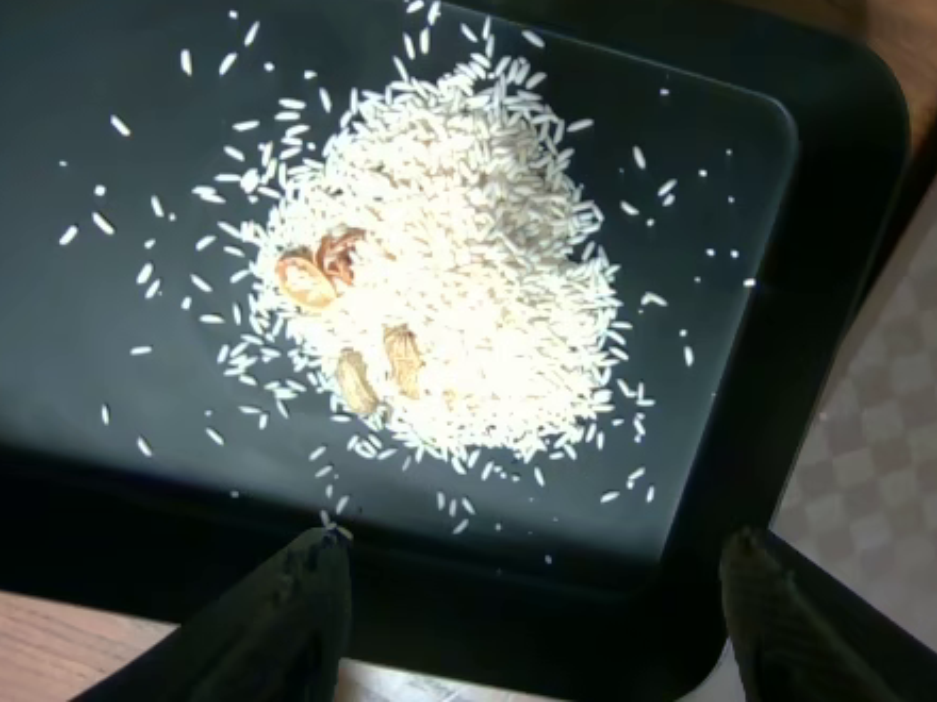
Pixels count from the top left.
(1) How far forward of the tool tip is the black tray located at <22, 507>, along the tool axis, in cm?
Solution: 8.7
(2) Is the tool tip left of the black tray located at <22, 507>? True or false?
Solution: false
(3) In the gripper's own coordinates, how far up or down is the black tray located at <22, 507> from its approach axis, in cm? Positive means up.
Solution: -6.7
